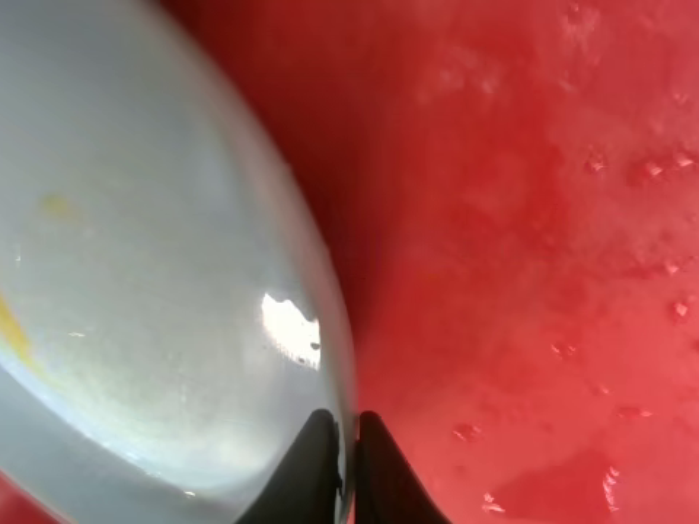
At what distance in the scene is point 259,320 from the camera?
10.4cm

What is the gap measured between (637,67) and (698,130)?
1.5cm

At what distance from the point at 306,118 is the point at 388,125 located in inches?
0.70

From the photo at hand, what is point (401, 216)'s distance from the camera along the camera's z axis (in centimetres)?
10.2

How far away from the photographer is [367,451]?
0.242ft

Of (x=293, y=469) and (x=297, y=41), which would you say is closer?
(x=293, y=469)

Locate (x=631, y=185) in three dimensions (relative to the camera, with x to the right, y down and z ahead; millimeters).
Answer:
(50, -14, 85)

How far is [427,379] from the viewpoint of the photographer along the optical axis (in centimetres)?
11.7

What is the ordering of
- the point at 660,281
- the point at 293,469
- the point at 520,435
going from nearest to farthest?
the point at 293,469
the point at 660,281
the point at 520,435

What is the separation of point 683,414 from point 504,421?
36mm

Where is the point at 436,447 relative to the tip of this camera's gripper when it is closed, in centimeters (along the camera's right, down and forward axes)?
(2.4, 1.4, 3.0)

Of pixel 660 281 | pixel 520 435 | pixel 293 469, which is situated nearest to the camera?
pixel 293 469

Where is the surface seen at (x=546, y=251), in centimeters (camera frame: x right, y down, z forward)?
(3.9, -0.2, 9.4)

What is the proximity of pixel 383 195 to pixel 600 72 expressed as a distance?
4.5 cm

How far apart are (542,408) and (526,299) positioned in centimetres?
2.8

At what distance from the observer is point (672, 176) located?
82mm

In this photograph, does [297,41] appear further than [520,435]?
No

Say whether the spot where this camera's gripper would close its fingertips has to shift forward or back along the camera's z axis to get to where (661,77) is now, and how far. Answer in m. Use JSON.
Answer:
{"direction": "back", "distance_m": 0.018}

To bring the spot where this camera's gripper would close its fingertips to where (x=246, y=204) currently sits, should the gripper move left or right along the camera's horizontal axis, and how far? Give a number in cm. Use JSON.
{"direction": "left", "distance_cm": 1.9}

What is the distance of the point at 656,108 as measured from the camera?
79 millimetres

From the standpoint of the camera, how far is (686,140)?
79mm

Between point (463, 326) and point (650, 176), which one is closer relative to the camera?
point (650, 176)

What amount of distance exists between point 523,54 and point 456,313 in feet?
0.177

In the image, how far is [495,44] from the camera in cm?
8.3

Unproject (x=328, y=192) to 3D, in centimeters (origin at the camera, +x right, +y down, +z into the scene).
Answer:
(-0.5, -1.5, 10.5)

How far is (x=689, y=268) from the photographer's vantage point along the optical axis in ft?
0.284

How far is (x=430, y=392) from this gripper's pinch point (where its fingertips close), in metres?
0.032
